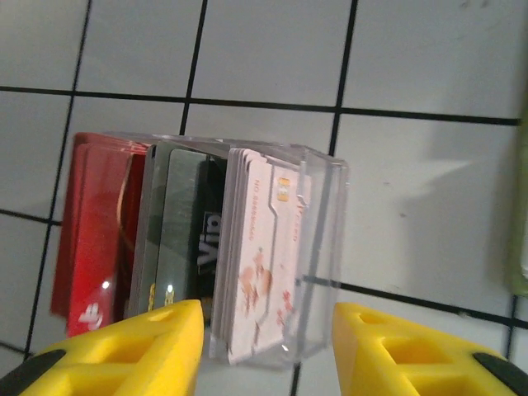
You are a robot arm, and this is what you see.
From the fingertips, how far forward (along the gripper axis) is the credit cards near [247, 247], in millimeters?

Around 51 millimeters

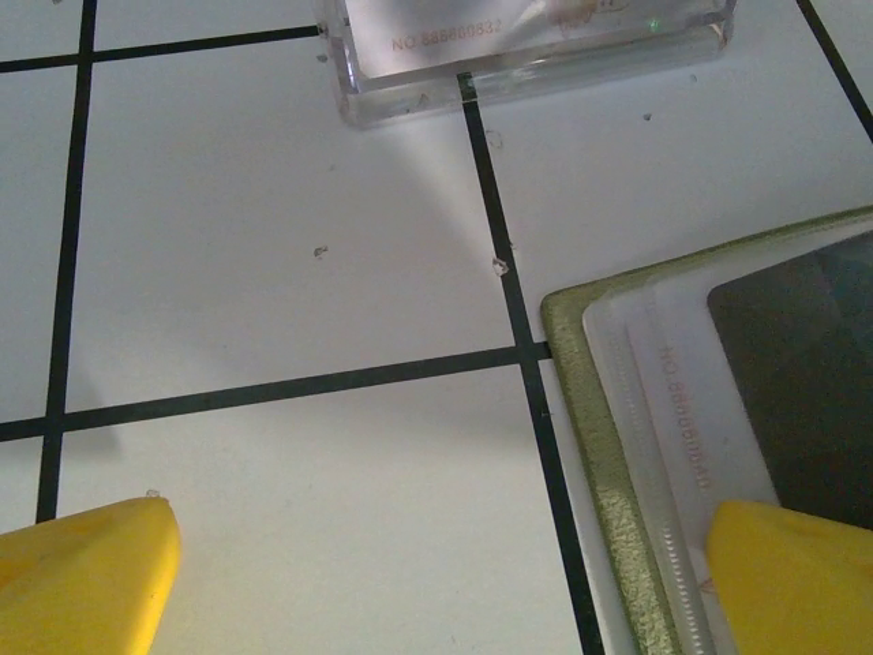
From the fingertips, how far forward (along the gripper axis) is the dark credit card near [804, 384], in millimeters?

Around 19 millimeters

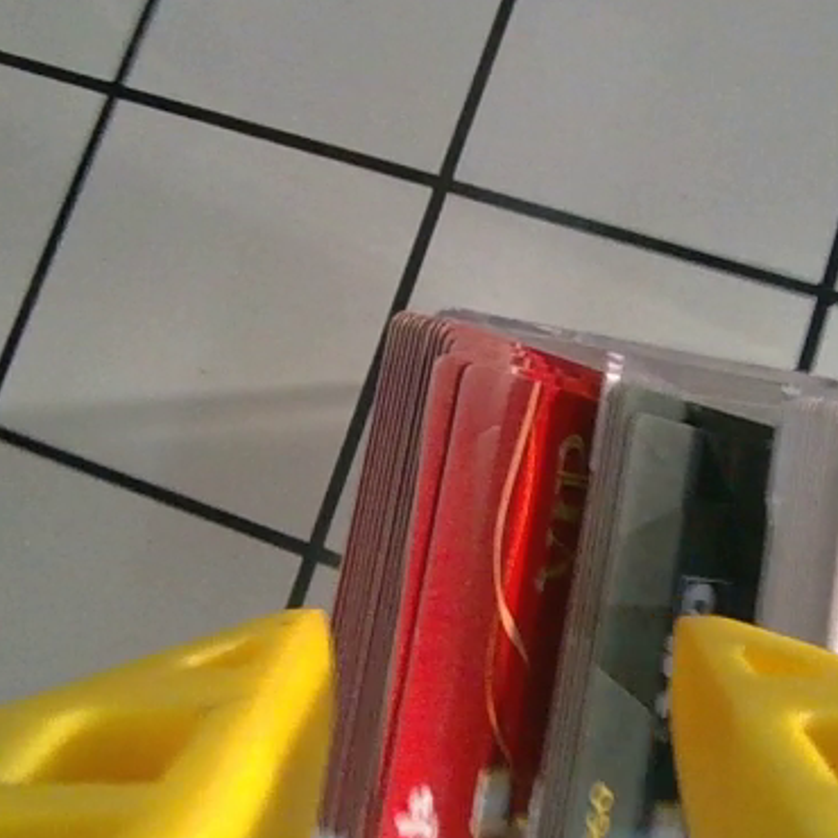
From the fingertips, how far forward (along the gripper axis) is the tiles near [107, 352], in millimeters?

Around 143 millimeters

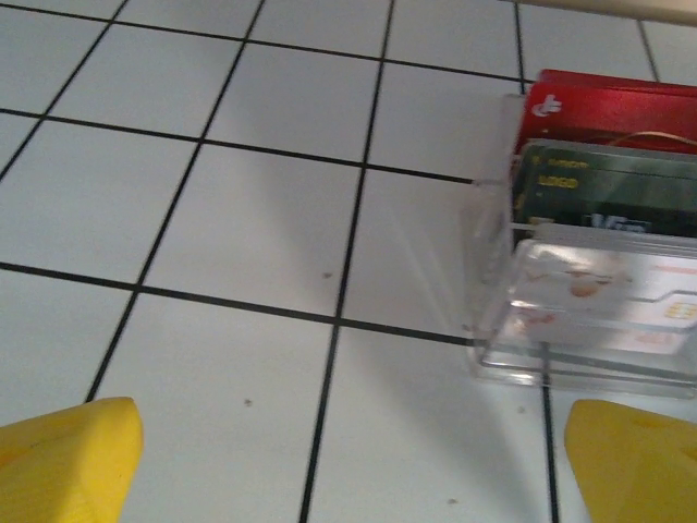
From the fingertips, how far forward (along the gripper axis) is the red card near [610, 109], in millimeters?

Around 126 millimeters

